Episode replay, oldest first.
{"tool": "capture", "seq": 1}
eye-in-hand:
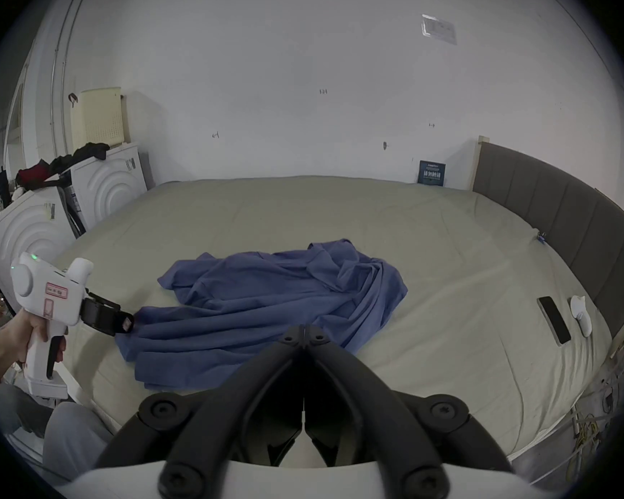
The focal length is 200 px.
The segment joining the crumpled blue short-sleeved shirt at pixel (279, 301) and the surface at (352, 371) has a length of 26.6 cm.
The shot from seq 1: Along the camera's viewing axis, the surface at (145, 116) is 91.5 cm out.
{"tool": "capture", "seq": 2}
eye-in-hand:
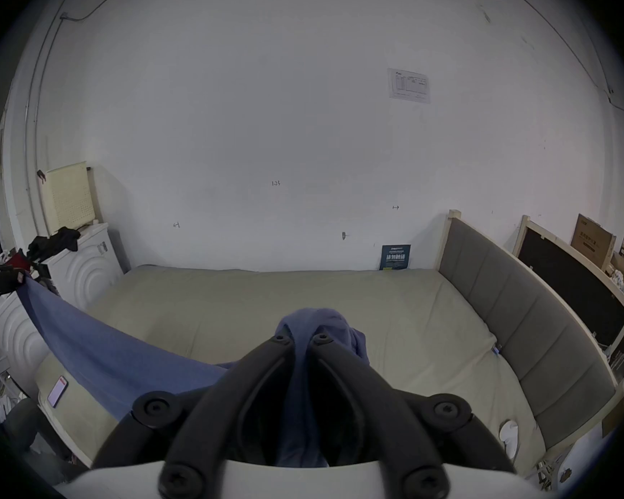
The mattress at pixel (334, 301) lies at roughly 86.9 cm from the camera.
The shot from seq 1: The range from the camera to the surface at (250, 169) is 112.0 cm.
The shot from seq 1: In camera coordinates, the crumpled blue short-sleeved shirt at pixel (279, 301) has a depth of 32.3 cm.
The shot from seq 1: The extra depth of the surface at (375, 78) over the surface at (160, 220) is 16.2 cm.
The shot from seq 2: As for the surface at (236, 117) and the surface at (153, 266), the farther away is the surface at (153, 266).
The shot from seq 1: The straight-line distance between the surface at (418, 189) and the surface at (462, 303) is 69.1 cm.
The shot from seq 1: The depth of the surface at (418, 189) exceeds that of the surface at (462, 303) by 53.5 cm.
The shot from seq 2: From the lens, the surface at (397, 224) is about 103.3 cm away.
